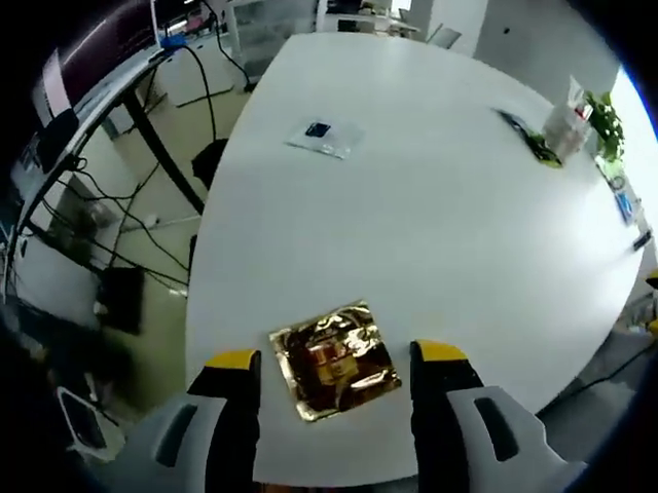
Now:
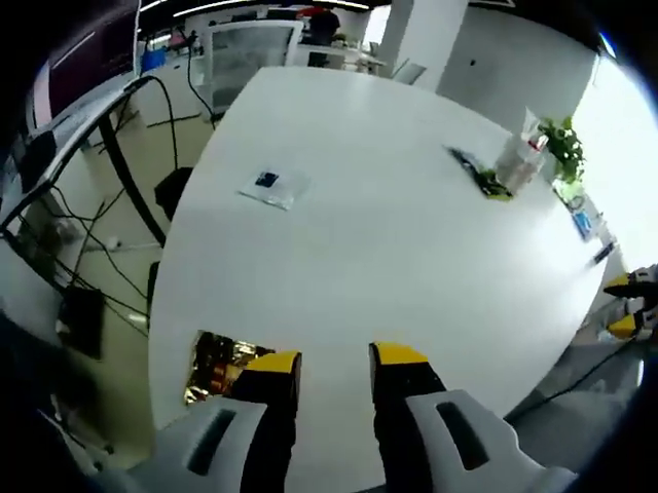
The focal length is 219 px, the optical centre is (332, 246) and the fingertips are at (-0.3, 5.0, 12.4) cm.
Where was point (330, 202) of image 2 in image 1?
[389, 153]
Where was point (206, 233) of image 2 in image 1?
[253, 186]
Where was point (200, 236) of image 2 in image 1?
[247, 189]
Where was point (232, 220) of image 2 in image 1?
[283, 170]
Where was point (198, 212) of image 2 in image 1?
[245, 163]
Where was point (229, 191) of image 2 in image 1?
[278, 142]
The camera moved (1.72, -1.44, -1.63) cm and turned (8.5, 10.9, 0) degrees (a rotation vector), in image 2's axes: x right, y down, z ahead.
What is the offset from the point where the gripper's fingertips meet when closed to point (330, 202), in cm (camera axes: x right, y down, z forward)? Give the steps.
In image 1: (389, 153)
Lens distortion: too large to triangulate
Depth by eye ≈ 22.6 cm
Right of the camera = (x - centre x) × depth / focal length = (330 - 332) × 22.6 / 219 = -0.2 cm
Down from the camera = (y - centre y) × depth / focal length = (202 - 246) × 22.6 / 219 = -4.5 cm
From the fingertips = (right, down, depth) - fingertips = (-0.2, -4.5, 22.6) - (-0.3, 5.0, 12.4) = (0.1, -9.5, 10.2) cm
Between the fingers? no
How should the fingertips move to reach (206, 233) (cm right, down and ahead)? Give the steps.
In image 1: (253, 186)
Lens distortion: too large to triangulate
Depth by eye ≈ 18.0 cm
Right of the camera ≈ -11.9 cm
Down from the camera ≈ -1.2 cm
From the fingertips = (right, down, depth) - fingertips = (-11.9, -1.2, 18.0) - (-0.3, 5.0, 12.4) = (-11.6, -6.2, 5.6) cm
Between the fingers? no
